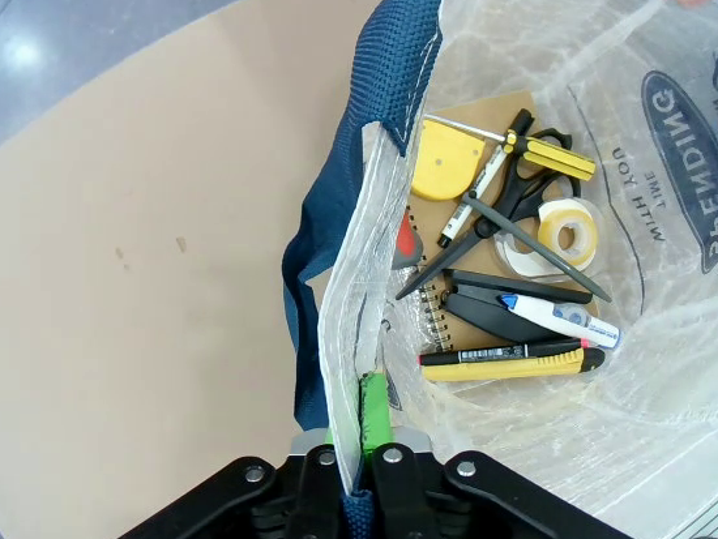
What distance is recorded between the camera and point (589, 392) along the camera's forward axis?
1.093 feet

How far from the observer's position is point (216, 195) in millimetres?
379

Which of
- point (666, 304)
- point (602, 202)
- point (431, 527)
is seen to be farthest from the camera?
point (602, 202)

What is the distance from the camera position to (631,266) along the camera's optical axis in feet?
1.100

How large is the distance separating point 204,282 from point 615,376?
0.340m

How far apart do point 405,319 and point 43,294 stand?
332 mm

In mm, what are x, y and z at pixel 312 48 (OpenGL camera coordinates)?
(-41, 194, -384)

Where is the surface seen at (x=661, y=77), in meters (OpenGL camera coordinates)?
(0.197, 0.129, -0.249)

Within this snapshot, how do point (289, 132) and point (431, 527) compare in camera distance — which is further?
point (289, 132)

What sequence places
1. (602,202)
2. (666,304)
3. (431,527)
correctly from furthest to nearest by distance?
(602,202) → (666,304) → (431,527)

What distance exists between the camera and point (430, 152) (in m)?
0.344

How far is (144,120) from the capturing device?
1.241ft

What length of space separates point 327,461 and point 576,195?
13.14 inches

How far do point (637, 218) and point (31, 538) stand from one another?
666mm

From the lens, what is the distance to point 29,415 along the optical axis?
14.58 inches

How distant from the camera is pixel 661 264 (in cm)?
30.6

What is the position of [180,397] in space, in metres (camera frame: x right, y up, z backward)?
(-0.153, -0.108, -0.375)

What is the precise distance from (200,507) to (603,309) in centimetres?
36.2

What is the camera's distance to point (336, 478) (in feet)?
0.333

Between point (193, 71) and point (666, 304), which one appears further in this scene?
point (193, 71)

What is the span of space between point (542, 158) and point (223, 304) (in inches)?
11.03

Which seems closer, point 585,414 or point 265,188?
point 585,414

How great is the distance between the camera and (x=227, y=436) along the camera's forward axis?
0.376 m
